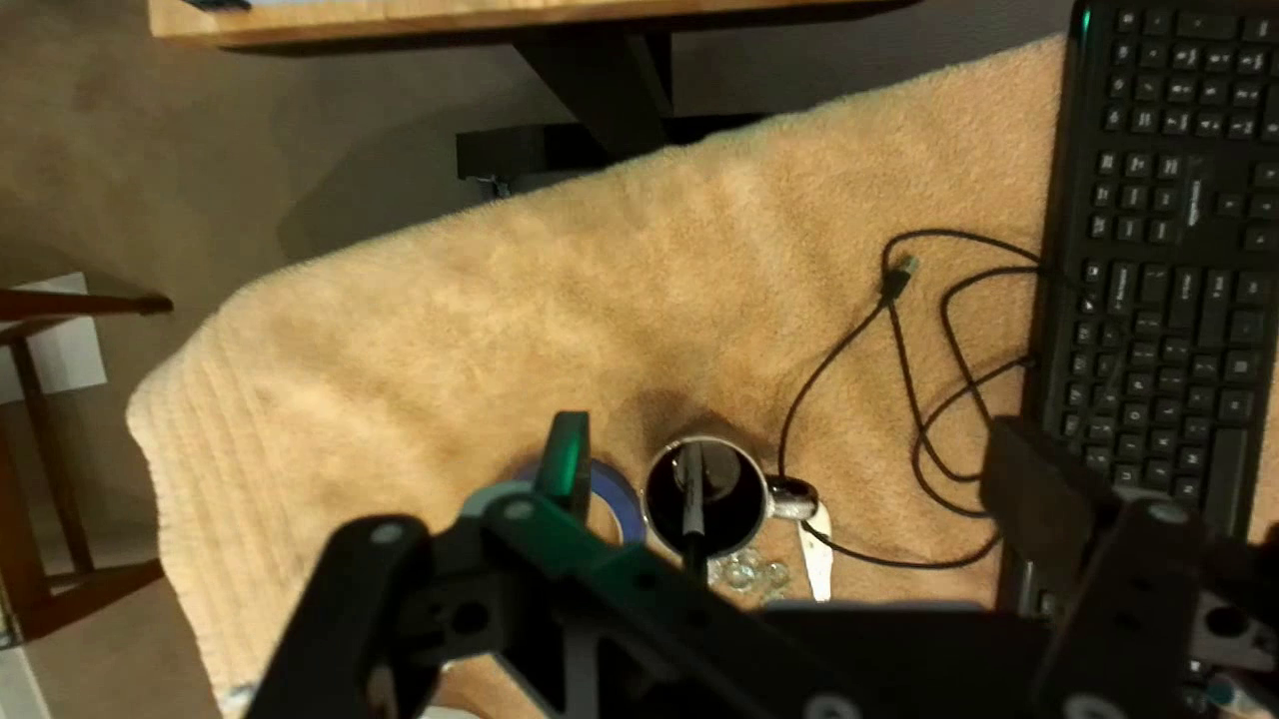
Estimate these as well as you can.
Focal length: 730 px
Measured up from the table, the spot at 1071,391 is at 20 mm.
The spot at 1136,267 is 15 mm above the table.
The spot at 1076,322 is 17 mm above the table.
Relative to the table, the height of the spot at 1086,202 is 17 mm.
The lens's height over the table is 493 mm.
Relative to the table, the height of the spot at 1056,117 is 0 mm.
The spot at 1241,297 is 15 mm above the table.
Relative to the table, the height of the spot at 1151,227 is 17 mm.
